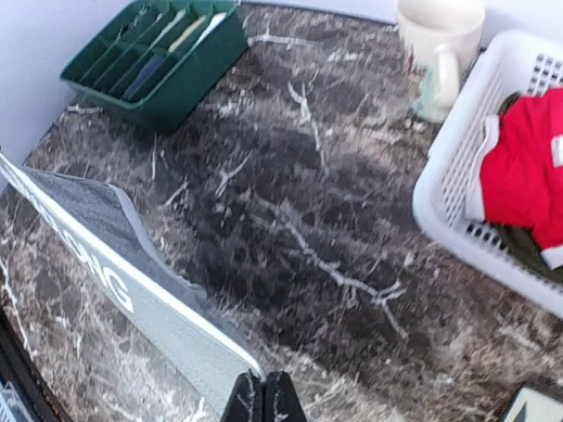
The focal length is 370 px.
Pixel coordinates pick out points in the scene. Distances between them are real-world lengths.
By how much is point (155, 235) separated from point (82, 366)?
19.3 centimetres

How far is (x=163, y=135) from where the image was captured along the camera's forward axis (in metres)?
0.527

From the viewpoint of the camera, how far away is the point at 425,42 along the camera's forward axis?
0.307 meters

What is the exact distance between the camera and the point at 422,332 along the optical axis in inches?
12.37

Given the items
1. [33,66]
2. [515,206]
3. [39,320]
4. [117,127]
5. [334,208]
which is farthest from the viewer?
[33,66]

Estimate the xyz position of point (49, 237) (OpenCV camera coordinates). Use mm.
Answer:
(-365, 40, 506)

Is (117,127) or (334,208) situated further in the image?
(117,127)

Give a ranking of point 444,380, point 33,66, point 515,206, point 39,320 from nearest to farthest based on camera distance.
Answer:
point 444,380 → point 515,206 → point 39,320 → point 33,66

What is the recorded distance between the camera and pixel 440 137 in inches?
11.10

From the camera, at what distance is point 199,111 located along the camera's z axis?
0.529 m

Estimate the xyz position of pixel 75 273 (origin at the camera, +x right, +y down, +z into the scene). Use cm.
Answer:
(-28.6, 8.7, 45.7)

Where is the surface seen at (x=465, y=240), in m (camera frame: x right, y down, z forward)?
(0.130, 0.020, 0.239)

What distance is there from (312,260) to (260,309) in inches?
2.86

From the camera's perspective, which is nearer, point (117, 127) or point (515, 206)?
point (515, 206)

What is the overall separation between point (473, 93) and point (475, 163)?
65mm

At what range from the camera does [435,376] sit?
11.50 inches

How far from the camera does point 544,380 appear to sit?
25.8 centimetres

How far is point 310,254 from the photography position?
38.1cm

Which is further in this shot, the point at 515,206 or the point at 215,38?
the point at 215,38

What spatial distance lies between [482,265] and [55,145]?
70.6 centimetres

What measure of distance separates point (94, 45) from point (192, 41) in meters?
0.244

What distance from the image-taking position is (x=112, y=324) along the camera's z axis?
0.404 metres

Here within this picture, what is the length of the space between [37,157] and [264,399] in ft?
2.413
